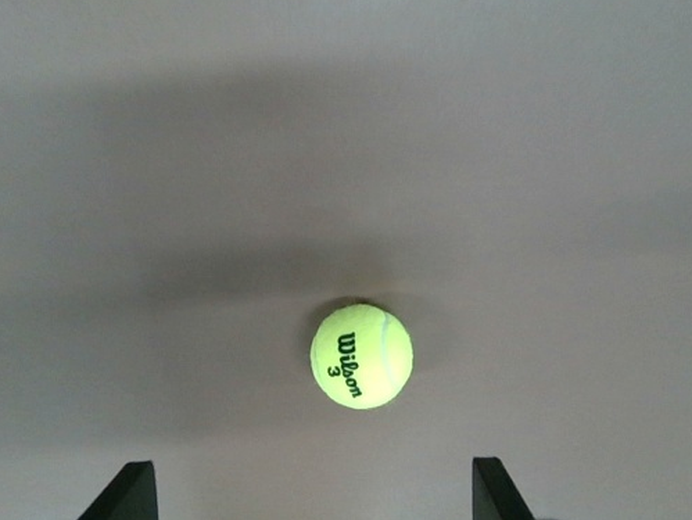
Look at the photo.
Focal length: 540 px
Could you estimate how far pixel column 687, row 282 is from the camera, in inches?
14.5 inches
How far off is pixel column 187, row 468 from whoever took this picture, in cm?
43.7 centimeters
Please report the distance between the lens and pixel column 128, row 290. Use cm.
37.2 centimeters
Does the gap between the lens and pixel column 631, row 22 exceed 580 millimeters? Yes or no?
no
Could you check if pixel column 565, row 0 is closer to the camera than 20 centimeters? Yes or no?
no
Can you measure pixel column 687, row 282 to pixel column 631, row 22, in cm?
18.0 centimeters
